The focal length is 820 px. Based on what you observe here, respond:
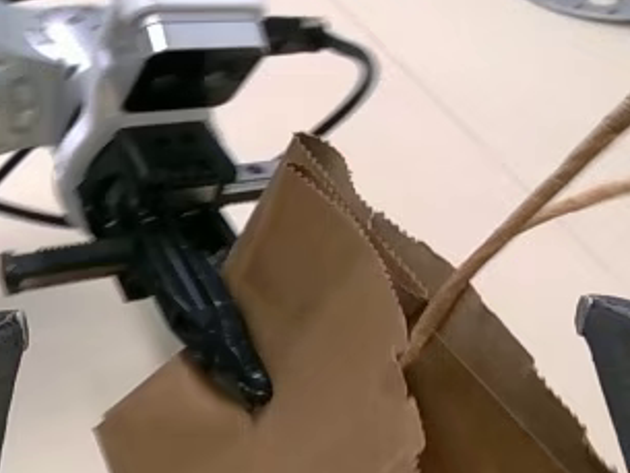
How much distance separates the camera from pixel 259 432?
0.218m

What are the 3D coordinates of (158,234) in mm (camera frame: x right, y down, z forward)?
(-54, -1, 277)

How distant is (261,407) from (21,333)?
0.126m

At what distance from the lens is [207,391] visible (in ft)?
0.799

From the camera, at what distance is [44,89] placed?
309 millimetres

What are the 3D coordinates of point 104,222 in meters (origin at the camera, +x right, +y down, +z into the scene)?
(-0.076, -0.005, 0.289)

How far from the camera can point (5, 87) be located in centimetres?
30.2

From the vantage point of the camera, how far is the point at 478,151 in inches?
20.24

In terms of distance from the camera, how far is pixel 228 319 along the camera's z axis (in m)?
0.240

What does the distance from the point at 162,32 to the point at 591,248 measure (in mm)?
289

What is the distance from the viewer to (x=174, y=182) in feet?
0.888

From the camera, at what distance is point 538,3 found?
671 mm

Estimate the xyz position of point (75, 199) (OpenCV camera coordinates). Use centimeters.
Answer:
(-8.7, -1.3, 28.9)

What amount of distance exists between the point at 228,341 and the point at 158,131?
83 mm

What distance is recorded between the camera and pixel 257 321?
235mm
